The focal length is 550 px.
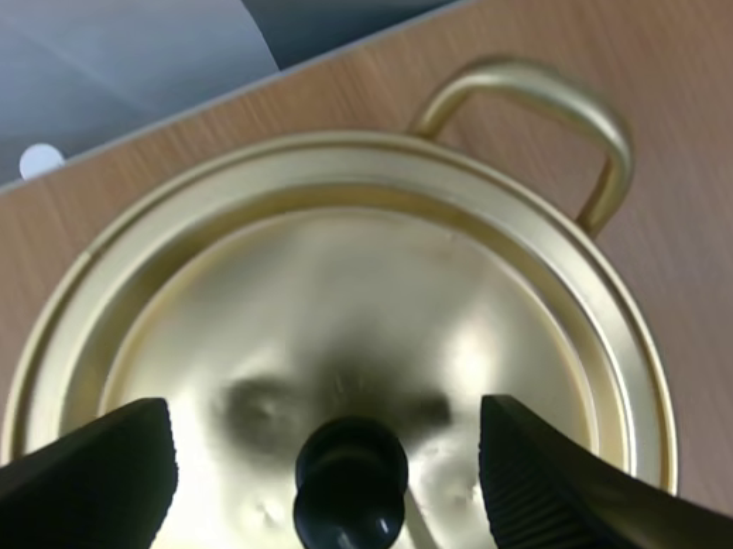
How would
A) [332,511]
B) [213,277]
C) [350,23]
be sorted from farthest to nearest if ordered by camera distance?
[350,23]
[213,277]
[332,511]

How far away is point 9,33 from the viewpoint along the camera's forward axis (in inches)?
6.92

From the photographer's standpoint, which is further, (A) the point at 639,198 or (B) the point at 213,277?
(A) the point at 639,198

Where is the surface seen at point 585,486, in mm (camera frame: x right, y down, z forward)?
(30, 29, 73)

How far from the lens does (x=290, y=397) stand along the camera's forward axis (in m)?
0.158

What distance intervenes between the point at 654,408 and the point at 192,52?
190mm

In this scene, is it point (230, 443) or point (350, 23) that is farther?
point (350, 23)

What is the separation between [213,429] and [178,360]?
22 mm

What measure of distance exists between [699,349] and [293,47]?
19.8 cm

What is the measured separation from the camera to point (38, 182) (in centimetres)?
21.6

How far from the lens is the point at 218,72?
0.212 m

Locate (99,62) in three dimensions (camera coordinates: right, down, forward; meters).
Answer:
(-0.095, -0.075, 0.198)

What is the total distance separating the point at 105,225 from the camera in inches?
8.51

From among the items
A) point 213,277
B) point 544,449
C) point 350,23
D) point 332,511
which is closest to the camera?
point 544,449

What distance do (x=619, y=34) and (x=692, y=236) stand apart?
0.276ft

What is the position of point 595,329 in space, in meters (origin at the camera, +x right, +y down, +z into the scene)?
(0.063, 0.015, 0.149)

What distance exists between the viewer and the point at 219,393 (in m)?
0.158

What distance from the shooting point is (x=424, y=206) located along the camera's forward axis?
15.1cm

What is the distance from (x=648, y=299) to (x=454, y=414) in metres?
0.106

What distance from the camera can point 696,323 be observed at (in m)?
0.212

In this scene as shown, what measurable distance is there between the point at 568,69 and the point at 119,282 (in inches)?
6.98

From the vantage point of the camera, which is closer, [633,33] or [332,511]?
[332,511]

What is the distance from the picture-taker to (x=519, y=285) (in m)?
0.157
